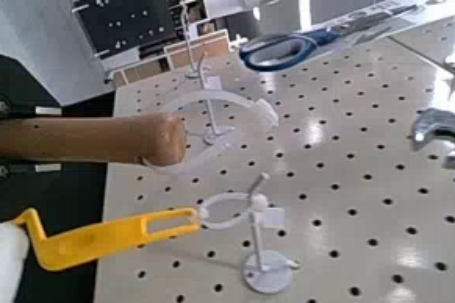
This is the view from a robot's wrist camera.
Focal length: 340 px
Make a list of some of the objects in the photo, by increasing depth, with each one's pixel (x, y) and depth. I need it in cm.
yellow paint roller: [75, 247]; 19.1 cm
white plastic holder: [265, 270]; 24.1 cm
blue scissors: [277, 52]; 31.8 cm
white plastic holder: [214, 131]; 37.6 cm

